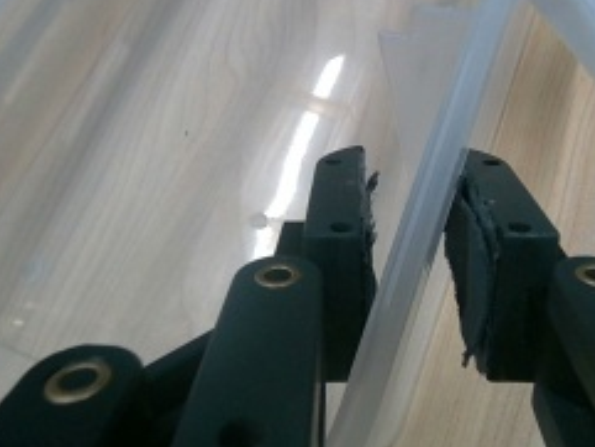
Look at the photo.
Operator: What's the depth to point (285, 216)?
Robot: Approximately 20 centimeters.
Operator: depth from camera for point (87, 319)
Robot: Approximately 20 centimeters.
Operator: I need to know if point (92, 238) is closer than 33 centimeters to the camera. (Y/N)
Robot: Y.
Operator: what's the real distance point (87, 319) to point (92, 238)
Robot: Approximately 3 centimeters.
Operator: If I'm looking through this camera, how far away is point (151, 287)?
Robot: Approximately 20 centimeters.
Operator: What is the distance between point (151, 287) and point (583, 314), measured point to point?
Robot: Approximately 16 centimeters.
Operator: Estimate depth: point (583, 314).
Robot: Approximately 6 centimeters.
